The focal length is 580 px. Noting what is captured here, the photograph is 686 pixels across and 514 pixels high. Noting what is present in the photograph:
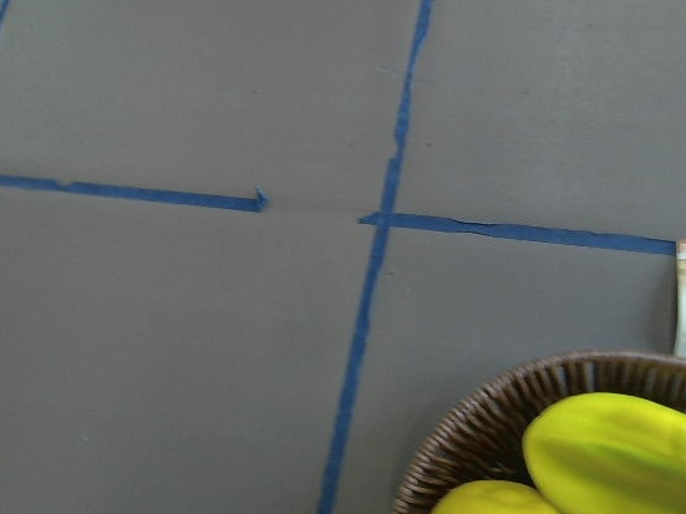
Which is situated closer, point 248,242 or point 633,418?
point 633,418

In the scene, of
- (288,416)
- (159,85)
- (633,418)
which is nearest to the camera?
(633,418)

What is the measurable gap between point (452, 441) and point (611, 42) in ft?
0.95

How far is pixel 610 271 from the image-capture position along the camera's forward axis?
34.7 centimetres

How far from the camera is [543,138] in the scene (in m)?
0.38

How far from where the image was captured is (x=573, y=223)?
1.183ft

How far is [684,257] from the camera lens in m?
0.34

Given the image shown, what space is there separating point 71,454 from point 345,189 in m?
0.25

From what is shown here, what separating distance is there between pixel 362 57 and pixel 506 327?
0.22 metres

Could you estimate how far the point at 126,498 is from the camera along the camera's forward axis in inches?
14.18

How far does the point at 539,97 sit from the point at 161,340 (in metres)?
0.30

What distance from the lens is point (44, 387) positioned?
0.39 metres

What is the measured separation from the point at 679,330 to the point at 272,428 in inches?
9.69

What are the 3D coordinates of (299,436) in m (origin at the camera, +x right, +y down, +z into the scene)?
(-0.027, 0.110, 0.352)

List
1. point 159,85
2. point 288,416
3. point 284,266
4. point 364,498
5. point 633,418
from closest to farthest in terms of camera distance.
point 633,418, point 364,498, point 288,416, point 284,266, point 159,85

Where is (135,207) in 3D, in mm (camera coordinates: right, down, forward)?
(-152, -36, 419)

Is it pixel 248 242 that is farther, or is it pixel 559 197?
pixel 248 242

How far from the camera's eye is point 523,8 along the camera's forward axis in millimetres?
411

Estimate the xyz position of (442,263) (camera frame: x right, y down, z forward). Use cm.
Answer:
(6.3, 0.4, 36.8)

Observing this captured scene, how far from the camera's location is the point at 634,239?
13.80 inches

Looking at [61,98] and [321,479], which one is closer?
[321,479]

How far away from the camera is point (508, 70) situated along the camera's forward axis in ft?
1.31
